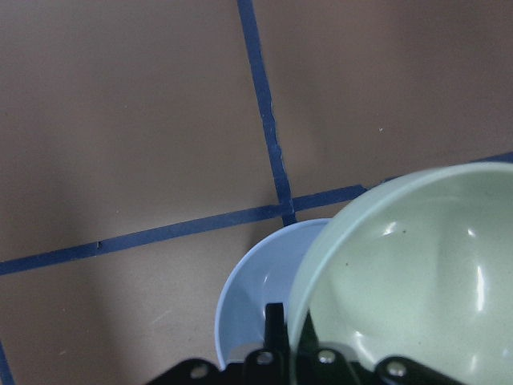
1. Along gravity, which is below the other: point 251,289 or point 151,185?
point 151,185
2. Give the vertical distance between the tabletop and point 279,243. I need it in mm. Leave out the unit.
31
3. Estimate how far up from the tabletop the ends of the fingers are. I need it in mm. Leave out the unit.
112
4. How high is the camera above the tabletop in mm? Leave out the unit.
263
